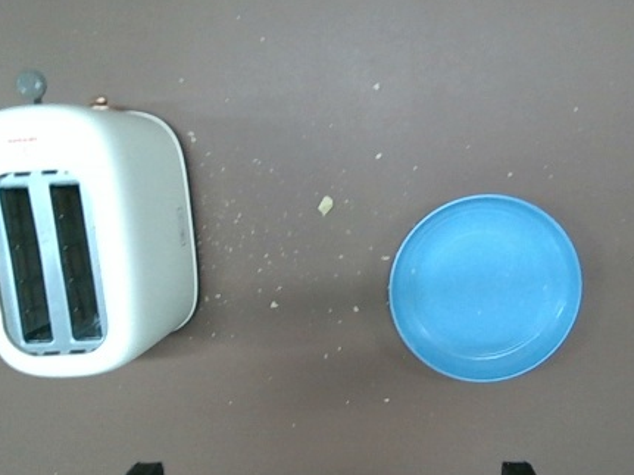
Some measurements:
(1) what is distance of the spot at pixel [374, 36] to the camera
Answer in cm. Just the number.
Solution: 57.3
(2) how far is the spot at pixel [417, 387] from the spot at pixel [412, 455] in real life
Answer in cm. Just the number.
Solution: 8.2
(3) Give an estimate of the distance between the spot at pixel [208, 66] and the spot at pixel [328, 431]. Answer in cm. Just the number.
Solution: 41.3
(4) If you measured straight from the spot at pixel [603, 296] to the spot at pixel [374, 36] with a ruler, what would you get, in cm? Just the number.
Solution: 36.2
